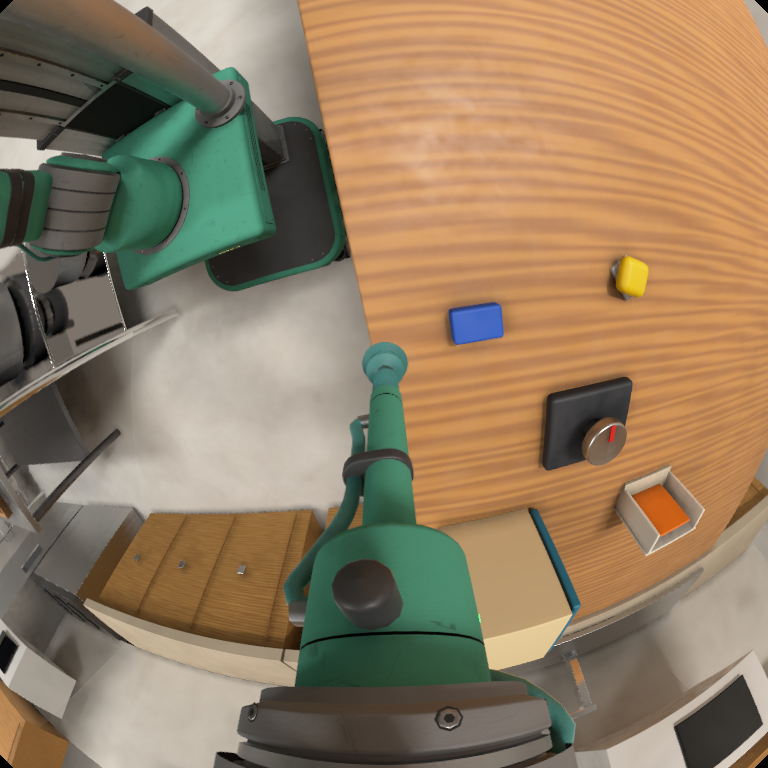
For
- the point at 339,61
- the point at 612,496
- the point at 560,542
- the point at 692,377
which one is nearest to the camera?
the point at 339,61

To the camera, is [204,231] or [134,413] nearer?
[204,231]

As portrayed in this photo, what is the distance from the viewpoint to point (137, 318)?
1261 mm

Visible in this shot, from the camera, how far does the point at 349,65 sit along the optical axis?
0.768ft

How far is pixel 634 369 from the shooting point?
39.0 centimetres

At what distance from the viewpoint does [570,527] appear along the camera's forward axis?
533 mm

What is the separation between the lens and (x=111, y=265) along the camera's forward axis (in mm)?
1137

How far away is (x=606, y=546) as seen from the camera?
58.1 cm

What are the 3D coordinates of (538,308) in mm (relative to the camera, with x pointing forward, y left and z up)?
(357, -190, 93)

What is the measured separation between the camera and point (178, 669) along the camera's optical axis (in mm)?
1083

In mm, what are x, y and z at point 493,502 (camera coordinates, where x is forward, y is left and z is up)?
(488, -182, -196)

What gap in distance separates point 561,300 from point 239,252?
0.967 m

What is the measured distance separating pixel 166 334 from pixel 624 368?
1699 mm

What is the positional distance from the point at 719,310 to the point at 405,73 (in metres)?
0.628

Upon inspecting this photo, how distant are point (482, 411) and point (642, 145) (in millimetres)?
459

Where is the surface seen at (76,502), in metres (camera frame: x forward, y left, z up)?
(1.913, 2.933, -1.130)

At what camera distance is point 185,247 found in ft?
1.362

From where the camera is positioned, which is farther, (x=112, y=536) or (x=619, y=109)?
(x=112, y=536)

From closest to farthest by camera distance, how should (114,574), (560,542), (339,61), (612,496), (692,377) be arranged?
(339,61)
(692,377)
(612,496)
(560,542)
(114,574)

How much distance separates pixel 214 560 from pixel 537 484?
1712 millimetres

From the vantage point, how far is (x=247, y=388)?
142.4 cm

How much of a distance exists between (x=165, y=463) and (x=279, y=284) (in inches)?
53.24
